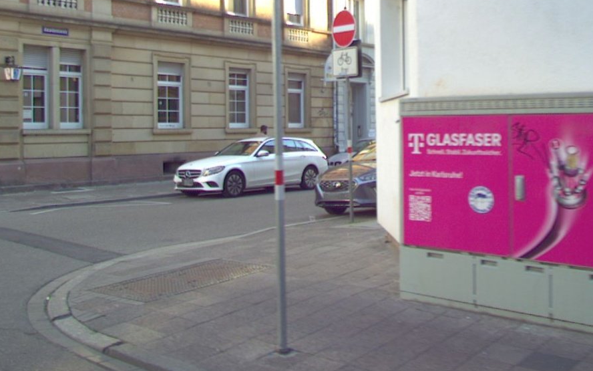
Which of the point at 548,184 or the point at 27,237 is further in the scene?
the point at 27,237

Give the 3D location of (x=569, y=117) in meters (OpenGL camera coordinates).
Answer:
(1.93, 0.47, -4.61)

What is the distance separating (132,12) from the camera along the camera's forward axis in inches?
761

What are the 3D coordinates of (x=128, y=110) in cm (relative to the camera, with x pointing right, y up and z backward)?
(-486, 213, -1941)

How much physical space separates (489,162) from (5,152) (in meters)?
14.6

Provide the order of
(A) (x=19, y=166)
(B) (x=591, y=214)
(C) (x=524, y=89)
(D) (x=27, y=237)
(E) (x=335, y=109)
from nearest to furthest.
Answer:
(B) (x=591, y=214) < (C) (x=524, y=89) < (D) (x=27, y=237) < (A) (x=19, y=166) < (E) (x=335, y=109)

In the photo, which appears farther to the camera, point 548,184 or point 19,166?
point 19,166

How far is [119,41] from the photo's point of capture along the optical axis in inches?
751

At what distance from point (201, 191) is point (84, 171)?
4.21 m

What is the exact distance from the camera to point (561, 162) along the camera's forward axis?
15.4 ft

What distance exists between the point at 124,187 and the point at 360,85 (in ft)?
40.3

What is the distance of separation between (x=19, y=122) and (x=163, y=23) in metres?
5.29

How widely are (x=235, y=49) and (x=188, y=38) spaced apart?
2170mm

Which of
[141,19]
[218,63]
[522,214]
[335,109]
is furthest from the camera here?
[335,109]

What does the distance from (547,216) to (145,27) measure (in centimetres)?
1685

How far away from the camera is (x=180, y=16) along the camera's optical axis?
20549 millimetres

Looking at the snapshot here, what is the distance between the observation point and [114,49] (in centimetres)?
1899

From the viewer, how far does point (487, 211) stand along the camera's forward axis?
508 cm

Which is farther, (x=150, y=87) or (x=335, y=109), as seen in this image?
(x=335, y=109)

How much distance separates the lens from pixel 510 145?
4920 mm

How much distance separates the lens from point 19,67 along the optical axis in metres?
17.0

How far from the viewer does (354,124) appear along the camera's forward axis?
91.8ft

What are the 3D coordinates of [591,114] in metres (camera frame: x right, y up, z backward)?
(2.03, 0.47, -4.48)
